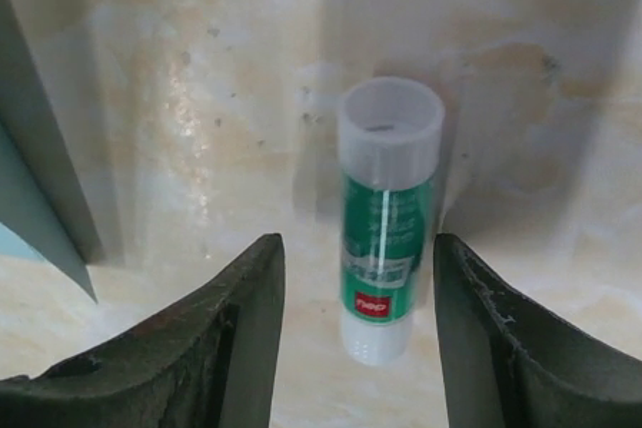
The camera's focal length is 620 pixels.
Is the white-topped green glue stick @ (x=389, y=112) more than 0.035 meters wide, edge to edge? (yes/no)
no
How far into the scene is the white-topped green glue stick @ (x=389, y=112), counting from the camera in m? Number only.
0.117
